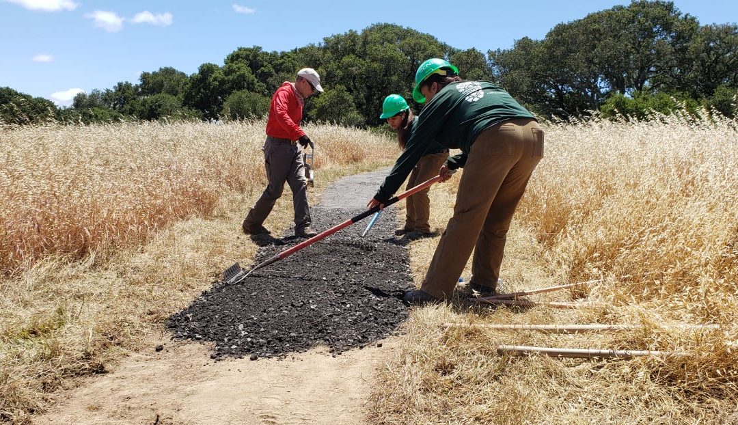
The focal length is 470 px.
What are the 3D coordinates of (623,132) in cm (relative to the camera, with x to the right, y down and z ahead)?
(391, -122, 727)

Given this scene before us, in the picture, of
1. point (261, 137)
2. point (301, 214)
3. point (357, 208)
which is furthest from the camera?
point (261, 137)

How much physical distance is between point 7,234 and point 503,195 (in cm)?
398

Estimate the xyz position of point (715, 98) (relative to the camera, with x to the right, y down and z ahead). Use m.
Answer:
(18.47, -6.07, 25.22)

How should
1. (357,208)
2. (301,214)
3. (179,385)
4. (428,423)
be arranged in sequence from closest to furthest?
(428,423)
(179,385)
(301,214)
(357,208)

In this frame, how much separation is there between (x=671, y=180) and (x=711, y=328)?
2.41 m

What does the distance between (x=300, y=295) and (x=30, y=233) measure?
7.72ft

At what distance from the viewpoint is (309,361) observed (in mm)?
3031

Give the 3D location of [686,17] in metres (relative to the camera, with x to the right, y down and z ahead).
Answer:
(25.42, -15.62, 37.84)

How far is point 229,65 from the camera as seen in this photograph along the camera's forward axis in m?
49.7

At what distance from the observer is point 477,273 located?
12.9 ft

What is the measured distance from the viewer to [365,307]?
373cm

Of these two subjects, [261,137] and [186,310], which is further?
[261,137]

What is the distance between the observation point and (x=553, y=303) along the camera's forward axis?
347 cm

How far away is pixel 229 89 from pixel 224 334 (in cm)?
5001

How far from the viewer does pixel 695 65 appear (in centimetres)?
3444

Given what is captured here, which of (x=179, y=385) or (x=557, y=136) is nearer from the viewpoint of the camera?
(x=179, y=385)

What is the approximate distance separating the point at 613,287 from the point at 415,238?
9.37 feet

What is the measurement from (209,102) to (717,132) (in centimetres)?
5257

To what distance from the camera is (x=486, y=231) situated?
3.81 m

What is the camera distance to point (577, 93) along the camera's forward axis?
39.2 m

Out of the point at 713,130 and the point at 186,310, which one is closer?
the point at 186,310

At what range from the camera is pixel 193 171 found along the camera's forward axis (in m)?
7.18
